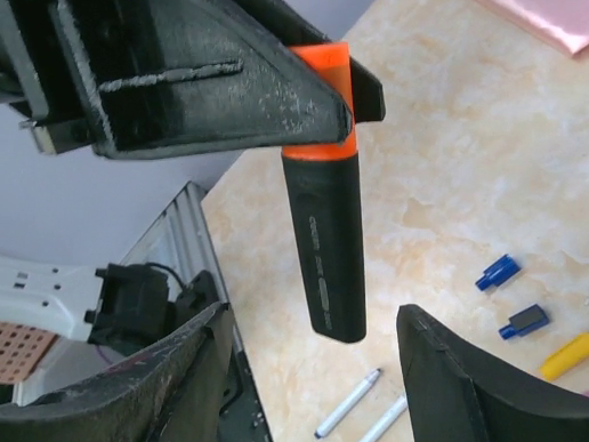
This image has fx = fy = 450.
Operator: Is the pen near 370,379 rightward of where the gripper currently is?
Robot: Yes
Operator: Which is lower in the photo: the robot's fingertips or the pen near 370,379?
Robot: The pen near 370,379
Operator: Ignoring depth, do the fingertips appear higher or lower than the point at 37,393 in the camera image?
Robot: Higher
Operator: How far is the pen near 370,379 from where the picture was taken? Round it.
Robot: ~38 centimeters
